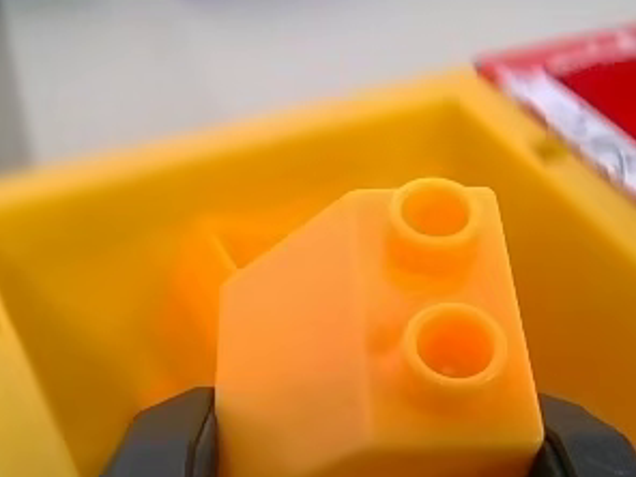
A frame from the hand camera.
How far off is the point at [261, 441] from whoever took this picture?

The point at [261, 441] sits about 94 mm away.

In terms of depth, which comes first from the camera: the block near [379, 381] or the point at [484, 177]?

The block near [379, 381] is the nearer one.

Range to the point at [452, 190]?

The point at [452, 190] sits about 95 mm away.

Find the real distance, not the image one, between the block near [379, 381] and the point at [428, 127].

Approximately 109 mm.

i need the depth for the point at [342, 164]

Estimated at 177 mm.

